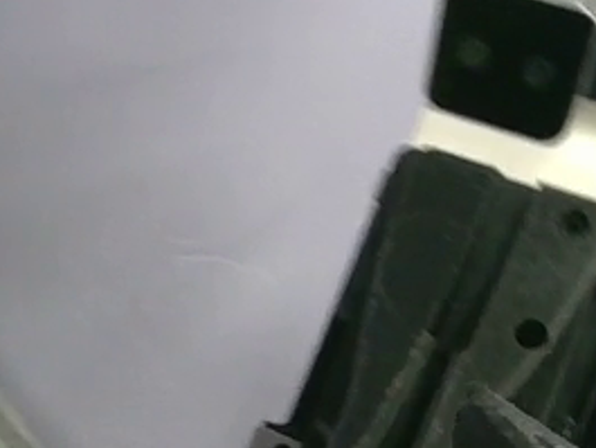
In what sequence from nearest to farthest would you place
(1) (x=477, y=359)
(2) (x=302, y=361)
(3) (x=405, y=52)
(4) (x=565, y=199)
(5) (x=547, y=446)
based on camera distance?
(5) (x=547, y=446)
(1) (x=477, y=359)
(4) (x=565, y=199)
(3) (x=405, y=52)
(2) (x=302, y=361)

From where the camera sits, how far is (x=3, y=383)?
830mm

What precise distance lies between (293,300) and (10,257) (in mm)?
247

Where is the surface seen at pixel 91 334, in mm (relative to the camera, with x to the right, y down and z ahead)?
(-176, 94, 816)

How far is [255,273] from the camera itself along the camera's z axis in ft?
2.561

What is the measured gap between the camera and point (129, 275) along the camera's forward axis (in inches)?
31.54

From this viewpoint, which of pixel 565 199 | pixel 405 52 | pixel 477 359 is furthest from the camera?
pixel 405 52

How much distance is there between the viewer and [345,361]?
0.252 meters

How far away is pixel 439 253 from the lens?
0.779 feet

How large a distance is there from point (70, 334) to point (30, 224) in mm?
99

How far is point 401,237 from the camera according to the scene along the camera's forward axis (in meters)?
0.242

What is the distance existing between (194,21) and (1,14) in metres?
0.163

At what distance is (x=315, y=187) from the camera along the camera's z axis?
76.2 cm

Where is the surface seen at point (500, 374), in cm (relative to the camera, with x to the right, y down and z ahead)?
(4.5, 3.4, 21.7)

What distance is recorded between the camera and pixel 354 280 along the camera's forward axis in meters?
0.264

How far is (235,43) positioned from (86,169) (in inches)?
6.31

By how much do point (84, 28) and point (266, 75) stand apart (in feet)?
0.501

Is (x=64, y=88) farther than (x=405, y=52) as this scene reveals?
Yes

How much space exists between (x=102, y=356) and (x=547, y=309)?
0.637 meters

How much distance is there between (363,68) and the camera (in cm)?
74.1

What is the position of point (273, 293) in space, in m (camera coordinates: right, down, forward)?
(-0.021, 0.057, 0.781)

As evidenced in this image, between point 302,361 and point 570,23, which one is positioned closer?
point 570,23
